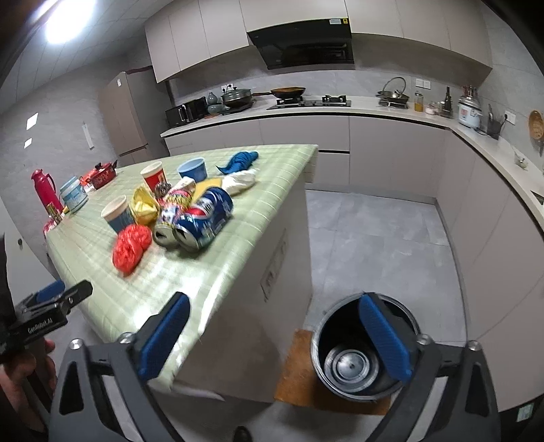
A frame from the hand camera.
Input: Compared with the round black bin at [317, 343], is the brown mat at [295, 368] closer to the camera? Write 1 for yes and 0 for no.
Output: 0
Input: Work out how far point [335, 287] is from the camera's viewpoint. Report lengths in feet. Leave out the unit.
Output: 3.9
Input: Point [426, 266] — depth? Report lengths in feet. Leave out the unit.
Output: 3.7
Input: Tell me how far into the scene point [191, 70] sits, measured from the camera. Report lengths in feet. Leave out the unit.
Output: 6.1
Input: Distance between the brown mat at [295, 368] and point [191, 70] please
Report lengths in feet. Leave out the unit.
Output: 9.9
